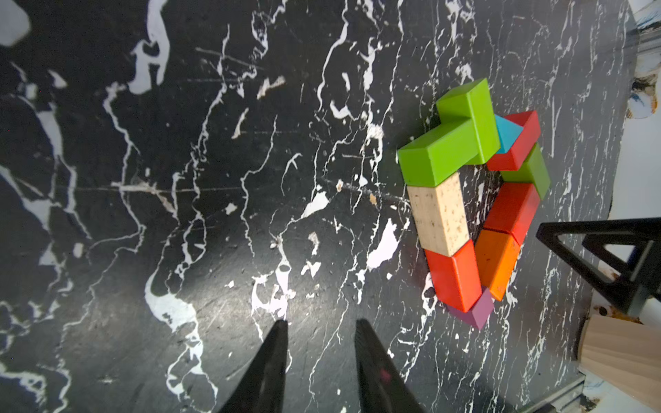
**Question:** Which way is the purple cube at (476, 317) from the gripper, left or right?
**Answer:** right

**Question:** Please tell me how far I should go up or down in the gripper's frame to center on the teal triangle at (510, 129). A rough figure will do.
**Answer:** up 48 mm

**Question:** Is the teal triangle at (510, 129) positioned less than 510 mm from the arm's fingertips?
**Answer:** yes

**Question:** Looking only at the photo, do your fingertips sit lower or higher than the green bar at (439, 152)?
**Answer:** lower

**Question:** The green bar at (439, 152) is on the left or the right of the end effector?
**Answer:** right

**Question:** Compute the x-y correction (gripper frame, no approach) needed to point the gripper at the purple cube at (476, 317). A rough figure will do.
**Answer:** right 143 mm and down 99 mm

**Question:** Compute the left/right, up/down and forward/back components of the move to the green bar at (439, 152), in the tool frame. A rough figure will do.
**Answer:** right 85 mm, up 42 mm and forward 104 mm

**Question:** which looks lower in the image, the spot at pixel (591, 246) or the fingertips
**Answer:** the fingertips

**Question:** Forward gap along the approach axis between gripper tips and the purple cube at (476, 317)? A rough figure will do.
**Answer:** approx. 85 mm

